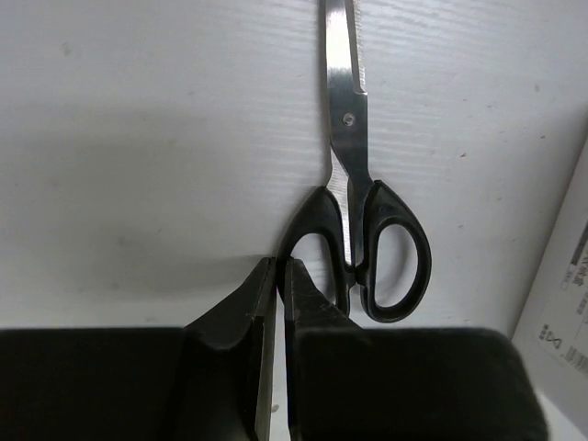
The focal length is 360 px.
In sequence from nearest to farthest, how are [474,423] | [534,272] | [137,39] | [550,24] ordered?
[474,423], [137,39], [550,24], [534,272]

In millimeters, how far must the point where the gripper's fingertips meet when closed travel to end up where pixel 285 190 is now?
32

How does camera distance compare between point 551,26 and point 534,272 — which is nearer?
point 551,26

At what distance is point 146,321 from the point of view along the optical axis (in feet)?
0.483

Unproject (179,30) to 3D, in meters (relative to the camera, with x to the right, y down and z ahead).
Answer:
(-0.037, -0.062, 0.114)

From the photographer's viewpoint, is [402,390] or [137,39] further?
[137,39]

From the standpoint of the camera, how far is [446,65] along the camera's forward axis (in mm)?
132

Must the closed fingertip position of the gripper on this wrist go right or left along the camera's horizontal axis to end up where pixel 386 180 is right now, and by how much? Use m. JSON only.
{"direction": "right", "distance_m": 0.042}

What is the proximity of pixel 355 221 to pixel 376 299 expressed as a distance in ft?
0.139

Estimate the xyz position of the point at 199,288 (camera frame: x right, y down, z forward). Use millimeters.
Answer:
(-39, 25, 146)

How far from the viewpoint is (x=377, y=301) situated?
0.162 metres

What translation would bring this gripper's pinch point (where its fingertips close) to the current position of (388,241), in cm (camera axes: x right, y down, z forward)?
(4.5, -1.0, 0.3)

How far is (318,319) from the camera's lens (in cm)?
8.3

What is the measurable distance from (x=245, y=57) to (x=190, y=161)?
40 millimetres

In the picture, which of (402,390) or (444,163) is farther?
(444,163)

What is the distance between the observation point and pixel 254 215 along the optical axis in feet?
0.458

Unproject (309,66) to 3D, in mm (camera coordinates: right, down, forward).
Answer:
(4, -55, 124)

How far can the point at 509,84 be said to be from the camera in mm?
139

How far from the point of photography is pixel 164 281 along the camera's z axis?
14.3cm

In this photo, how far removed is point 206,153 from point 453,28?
0.327ft

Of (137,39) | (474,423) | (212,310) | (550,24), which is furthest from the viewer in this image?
(550,24)

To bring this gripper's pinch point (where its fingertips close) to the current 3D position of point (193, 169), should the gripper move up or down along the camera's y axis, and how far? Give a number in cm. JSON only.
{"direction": "up", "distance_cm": 3.7}

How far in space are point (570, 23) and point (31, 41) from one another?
186 millimetres

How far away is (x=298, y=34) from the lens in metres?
0.120

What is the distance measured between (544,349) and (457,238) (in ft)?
0.224

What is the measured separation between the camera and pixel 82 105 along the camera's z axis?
0.116 meters

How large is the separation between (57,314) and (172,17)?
0.118 metres
